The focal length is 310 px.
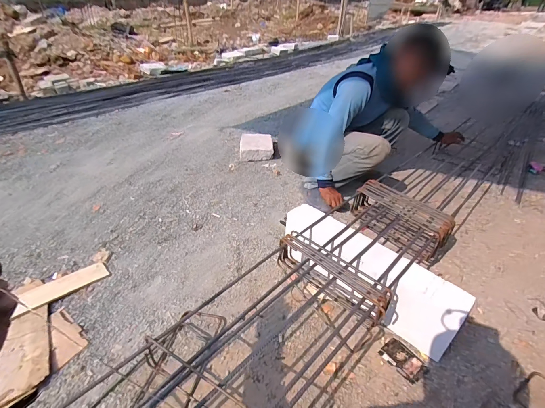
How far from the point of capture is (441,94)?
7.740ft

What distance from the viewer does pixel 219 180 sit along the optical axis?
1516 mm

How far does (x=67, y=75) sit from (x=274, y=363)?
8.474 feet

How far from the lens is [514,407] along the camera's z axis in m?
0.755

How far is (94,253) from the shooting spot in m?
1.105

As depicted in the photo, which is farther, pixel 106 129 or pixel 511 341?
pixel 106 129

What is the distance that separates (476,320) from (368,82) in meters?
0.859

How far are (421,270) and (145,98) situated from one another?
7.106 feet

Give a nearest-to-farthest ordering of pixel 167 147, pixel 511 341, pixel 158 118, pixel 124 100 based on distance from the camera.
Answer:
1. pixel 511 341
2. pixel 167 147
3. pixel 158 118
4. pixel 124 100

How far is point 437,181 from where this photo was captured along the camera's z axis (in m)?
1.514

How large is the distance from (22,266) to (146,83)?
1879mm

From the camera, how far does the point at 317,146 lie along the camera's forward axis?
1336 mm

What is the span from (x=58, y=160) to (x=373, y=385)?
1.660 metres

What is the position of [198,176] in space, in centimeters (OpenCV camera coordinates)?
(-36.5, -13.3, 153.0)

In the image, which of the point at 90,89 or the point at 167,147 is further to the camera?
the point at 90,89

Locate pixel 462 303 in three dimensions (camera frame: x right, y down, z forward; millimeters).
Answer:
(465, 244, 764)

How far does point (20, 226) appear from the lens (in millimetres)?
1183

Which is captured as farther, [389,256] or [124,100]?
[124,100]

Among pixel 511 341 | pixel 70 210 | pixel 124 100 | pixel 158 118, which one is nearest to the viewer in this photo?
pixel 511 341

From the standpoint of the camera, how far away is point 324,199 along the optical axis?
1.314m

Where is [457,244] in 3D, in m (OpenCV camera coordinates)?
(0.709, 0.157, 1.200)

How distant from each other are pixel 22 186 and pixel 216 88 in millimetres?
1567

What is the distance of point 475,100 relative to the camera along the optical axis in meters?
2.130
